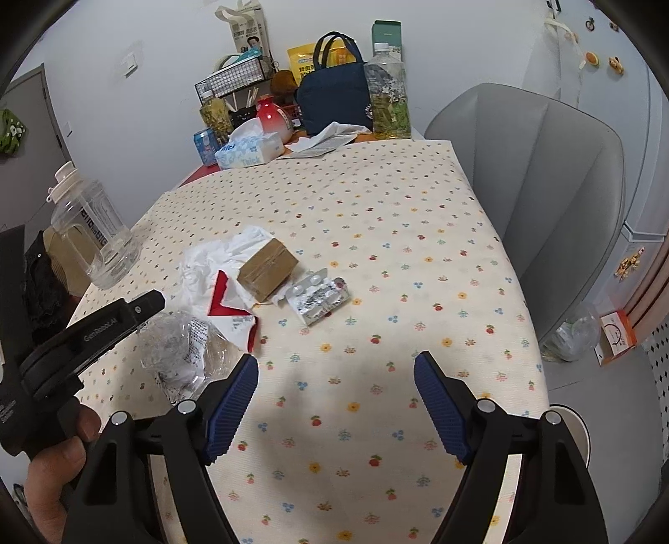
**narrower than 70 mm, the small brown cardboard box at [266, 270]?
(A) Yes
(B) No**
A

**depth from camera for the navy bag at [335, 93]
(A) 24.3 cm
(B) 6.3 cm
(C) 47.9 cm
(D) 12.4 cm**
C

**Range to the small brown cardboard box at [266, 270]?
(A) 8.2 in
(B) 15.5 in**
A

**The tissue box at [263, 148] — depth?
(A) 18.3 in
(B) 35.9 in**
A

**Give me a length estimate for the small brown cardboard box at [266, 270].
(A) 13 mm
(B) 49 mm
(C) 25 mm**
B

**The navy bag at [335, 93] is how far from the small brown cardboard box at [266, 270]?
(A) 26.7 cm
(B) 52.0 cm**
B

